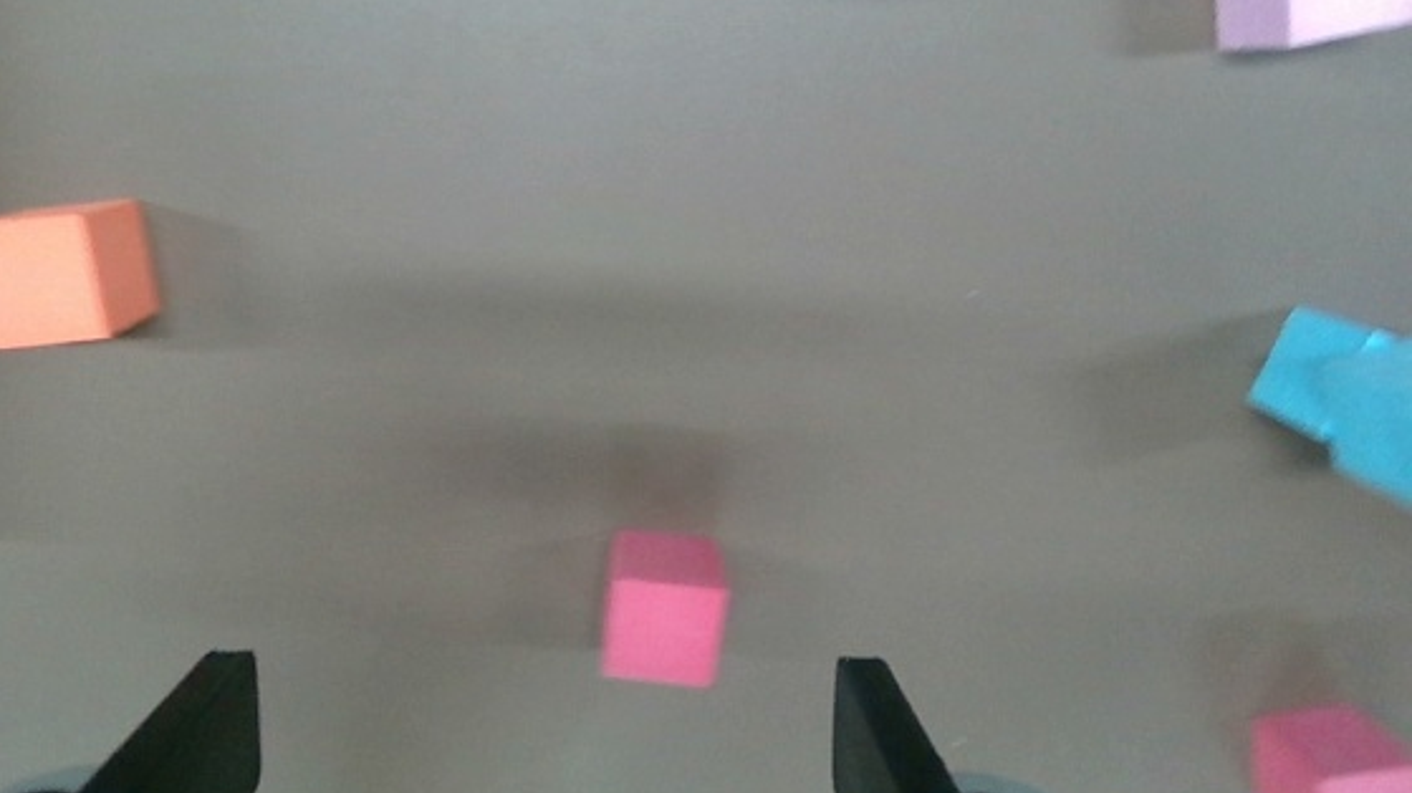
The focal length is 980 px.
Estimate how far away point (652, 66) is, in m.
0.511
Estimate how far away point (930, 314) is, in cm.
54.3
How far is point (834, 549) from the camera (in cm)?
57.3
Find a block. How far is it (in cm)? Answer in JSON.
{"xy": [61, 274], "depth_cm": 46.7}
